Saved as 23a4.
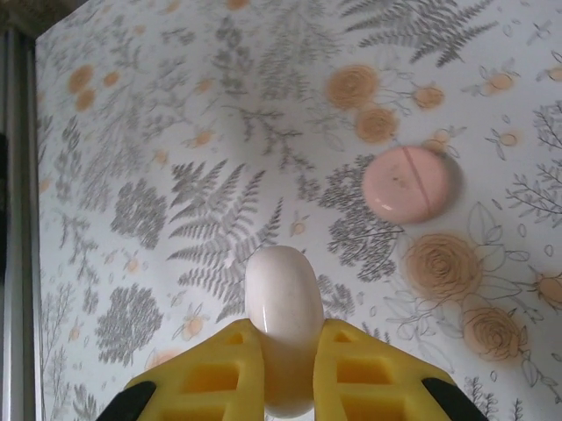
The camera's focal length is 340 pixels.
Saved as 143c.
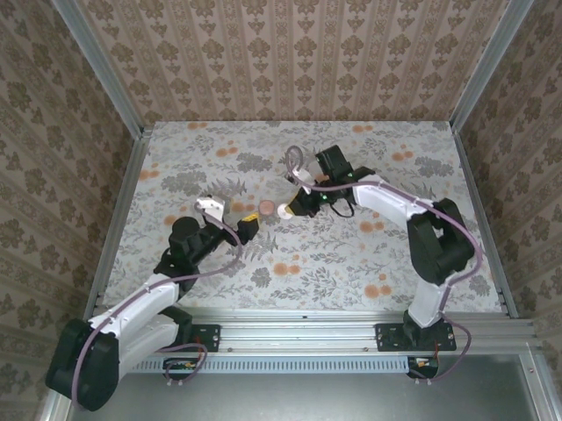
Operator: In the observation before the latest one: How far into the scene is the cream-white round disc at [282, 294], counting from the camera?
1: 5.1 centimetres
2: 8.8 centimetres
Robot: 2
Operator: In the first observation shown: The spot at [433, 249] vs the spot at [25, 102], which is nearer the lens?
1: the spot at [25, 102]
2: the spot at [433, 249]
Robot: 2
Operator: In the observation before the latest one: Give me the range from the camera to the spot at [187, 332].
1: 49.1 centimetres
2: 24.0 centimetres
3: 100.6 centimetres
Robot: 2
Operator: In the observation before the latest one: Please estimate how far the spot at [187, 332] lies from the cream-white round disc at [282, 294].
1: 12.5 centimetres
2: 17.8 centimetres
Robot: 2
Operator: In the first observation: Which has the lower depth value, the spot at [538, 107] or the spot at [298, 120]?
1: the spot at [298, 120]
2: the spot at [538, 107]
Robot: 2
